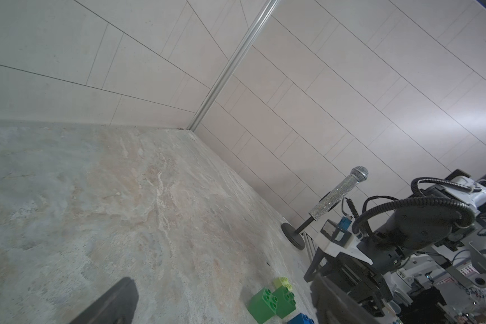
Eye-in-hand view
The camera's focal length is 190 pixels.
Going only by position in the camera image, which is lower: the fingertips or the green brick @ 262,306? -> the green brick @ 262,306
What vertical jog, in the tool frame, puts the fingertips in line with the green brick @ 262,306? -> down by 244 mm
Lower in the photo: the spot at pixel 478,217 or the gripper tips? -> the gripper tips
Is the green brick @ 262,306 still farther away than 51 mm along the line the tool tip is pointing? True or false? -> true
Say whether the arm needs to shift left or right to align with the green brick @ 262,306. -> right
